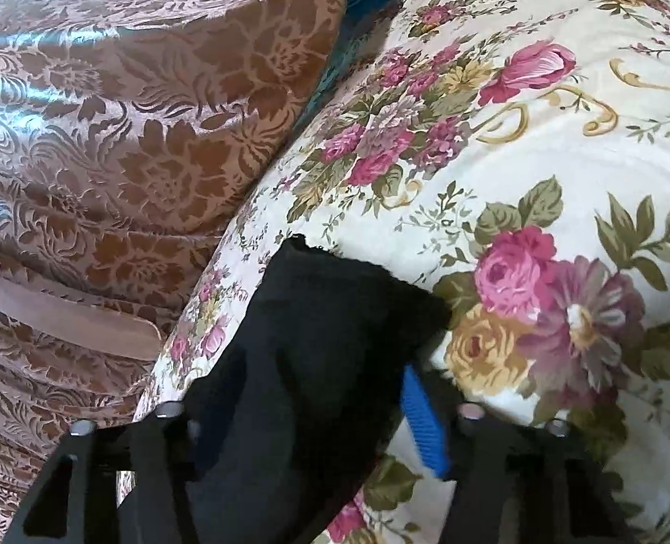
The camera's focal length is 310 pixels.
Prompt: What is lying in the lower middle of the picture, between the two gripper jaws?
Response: It is a piece of black cloth.

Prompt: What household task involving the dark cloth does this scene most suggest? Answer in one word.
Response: Folding

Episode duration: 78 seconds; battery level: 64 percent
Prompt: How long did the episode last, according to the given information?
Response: 78 seconds

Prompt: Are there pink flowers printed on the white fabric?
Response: Yes, the white fabric has pink flowers printed on it.

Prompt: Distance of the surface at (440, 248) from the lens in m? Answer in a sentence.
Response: Its depth is about 0.138 m.

